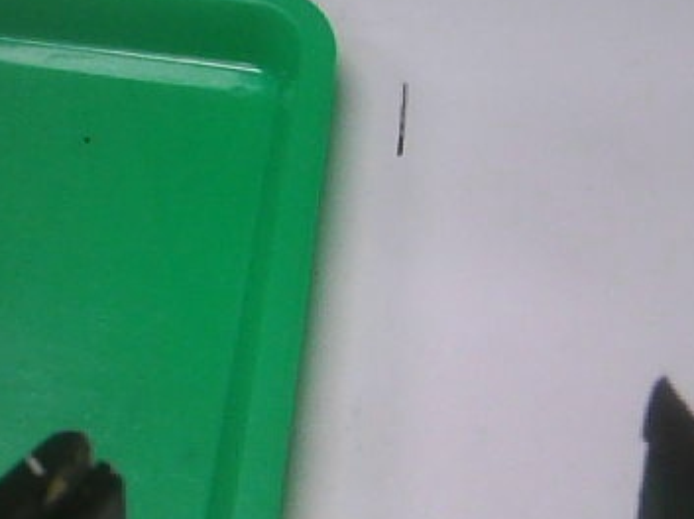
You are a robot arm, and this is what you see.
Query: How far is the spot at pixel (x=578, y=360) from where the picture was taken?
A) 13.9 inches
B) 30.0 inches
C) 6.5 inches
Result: A)
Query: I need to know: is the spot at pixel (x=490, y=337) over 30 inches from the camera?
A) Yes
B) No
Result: B)
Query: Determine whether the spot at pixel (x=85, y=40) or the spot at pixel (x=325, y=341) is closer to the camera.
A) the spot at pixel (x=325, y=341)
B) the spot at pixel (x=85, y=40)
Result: A)
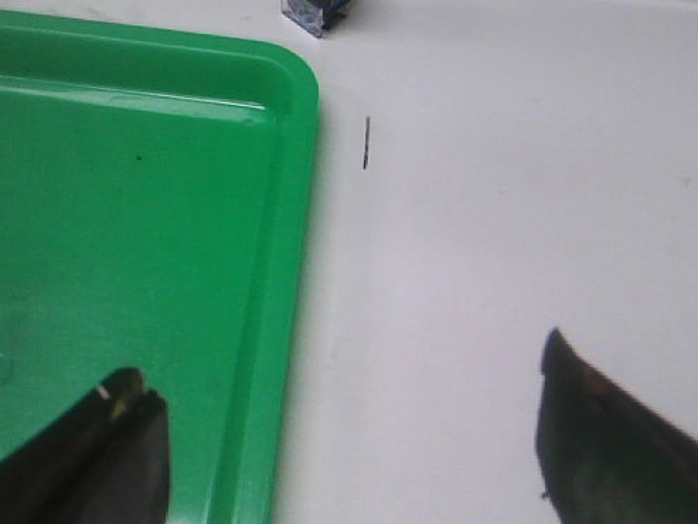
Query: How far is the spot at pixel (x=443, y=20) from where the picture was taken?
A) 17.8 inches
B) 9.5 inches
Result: A)
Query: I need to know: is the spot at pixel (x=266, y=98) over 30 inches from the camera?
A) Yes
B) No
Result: B)
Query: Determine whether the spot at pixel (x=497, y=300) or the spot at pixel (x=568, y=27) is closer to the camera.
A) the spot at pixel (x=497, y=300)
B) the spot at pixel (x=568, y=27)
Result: A)
